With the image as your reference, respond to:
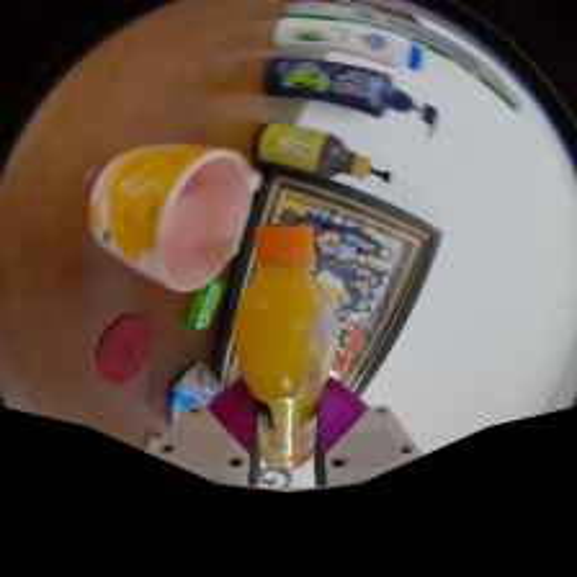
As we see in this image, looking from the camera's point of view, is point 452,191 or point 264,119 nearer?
point 264,119

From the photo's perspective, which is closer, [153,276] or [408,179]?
[153,276]

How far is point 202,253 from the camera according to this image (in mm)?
163

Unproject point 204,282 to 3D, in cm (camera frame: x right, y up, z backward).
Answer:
(-5.9, 0.4, -15.0)

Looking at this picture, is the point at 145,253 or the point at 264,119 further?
the point at 264,119

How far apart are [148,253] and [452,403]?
81.9 centimetres

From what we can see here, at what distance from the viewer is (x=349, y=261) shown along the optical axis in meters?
0.403

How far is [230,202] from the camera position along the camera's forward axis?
165 millimetres

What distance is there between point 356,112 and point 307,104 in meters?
0.113

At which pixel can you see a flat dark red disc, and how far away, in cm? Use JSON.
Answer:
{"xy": [127, 343], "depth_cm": 19.4}

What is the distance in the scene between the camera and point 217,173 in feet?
0.469

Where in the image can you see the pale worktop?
[78,130]

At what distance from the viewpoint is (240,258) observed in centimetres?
40.0

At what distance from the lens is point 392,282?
0.412m

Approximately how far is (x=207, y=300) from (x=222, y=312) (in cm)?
12.9

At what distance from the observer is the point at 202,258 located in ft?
0.526

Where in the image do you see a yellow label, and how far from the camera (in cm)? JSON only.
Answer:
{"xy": [292, 148], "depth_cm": 27.2}

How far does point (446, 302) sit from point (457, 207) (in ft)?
0.747

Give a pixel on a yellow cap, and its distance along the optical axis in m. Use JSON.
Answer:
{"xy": [359, 166], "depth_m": 0.277}

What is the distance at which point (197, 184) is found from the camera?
15.7 centimetres

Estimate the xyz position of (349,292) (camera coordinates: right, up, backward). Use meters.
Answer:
(0.113, -0.010, -0.421)

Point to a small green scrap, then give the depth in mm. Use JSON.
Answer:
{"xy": [204, 305], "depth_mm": 316}
